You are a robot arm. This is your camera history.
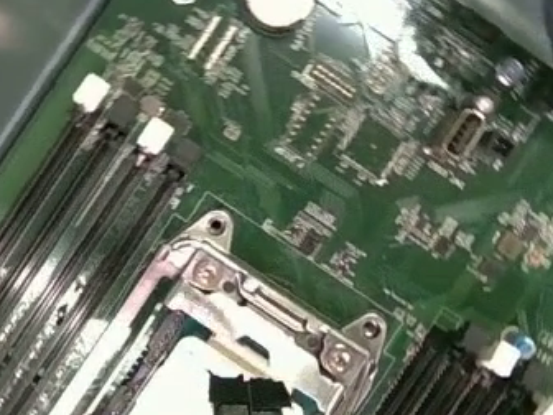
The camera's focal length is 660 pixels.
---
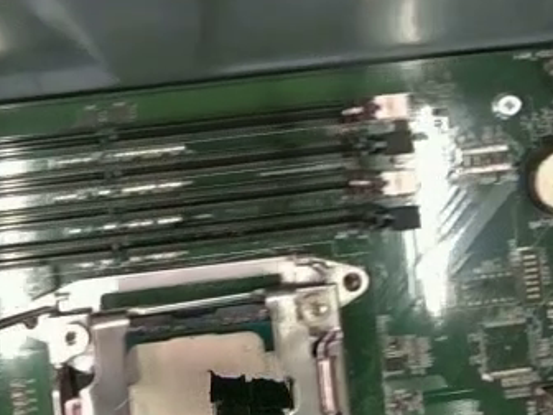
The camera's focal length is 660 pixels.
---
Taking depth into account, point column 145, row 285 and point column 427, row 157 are 9.2 centimetres apart.
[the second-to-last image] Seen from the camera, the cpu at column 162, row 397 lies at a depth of 19.0 centimetres.
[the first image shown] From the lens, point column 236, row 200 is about 19.6 centimetres away.
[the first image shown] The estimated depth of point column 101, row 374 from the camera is 19.3 centimetres.
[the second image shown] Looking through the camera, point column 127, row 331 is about 18.7 centimetres away.
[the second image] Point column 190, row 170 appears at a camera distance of 18.8 centimetres.
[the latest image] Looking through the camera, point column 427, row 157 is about 20.0 centimetres away.
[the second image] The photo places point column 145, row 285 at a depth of 19.0 centimetres.
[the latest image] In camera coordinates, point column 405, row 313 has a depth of 20.3 centimetres.
